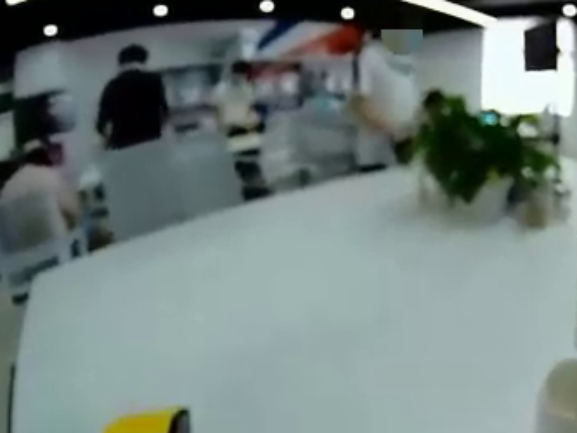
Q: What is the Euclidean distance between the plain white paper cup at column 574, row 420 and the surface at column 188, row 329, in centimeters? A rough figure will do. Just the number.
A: 51
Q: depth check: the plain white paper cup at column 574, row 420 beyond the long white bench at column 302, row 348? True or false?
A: false
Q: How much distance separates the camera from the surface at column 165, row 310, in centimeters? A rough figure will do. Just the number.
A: 61
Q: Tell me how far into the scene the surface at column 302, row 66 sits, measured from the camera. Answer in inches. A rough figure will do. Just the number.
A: 213
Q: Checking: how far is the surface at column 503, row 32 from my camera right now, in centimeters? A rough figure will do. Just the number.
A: 474
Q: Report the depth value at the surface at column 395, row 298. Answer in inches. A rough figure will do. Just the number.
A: 21
